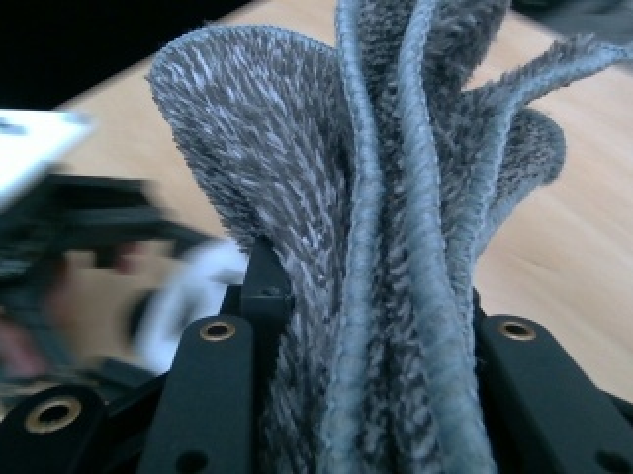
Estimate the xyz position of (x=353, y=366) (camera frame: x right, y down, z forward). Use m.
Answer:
(0.005, 0.020, 0.065)

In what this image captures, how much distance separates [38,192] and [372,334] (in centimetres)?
19.7

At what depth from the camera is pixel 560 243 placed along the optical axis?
28.0 cm

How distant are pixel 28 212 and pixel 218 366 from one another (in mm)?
175

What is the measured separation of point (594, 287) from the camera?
0.262 m

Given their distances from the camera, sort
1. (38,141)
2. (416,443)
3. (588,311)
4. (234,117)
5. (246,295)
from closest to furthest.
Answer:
(416,443), (246,295), (234,117), (38,141), (588,311)

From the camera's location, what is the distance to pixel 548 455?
5.0cm

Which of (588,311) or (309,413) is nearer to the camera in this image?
(309,413)

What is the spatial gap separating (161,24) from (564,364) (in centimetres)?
55.2

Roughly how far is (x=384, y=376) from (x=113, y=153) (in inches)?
14.98

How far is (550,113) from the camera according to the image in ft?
1.107

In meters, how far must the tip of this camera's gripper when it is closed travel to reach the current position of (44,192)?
0.168

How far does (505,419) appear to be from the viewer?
61mm

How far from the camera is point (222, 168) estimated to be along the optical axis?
0.337 feet

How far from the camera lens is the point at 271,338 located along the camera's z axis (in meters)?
0.082

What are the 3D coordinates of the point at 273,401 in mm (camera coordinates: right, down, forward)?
(-7, 29, 74)

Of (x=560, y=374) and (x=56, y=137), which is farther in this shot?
(x=56, y=137)

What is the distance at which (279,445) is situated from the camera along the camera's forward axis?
7.0 cm

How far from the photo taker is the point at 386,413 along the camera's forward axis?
63 mm

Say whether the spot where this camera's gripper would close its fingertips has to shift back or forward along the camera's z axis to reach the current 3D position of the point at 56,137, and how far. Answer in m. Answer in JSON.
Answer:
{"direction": "forward", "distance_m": 0.052}

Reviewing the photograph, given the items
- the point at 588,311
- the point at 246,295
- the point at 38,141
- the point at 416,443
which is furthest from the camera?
the point at 588,311

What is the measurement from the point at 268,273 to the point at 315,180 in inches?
0.86

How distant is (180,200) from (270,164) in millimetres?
264

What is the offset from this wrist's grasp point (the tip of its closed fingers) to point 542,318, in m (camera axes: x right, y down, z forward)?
(0.128, 0.042, 0.144)

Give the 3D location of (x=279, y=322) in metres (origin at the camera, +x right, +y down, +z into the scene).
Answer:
(-0.007, 0.016, 0.082)

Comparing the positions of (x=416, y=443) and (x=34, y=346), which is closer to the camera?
(x=416, y=443)

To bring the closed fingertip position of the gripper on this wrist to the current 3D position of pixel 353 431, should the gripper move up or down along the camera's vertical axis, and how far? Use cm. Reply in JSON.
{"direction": "down", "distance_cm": 2.1}
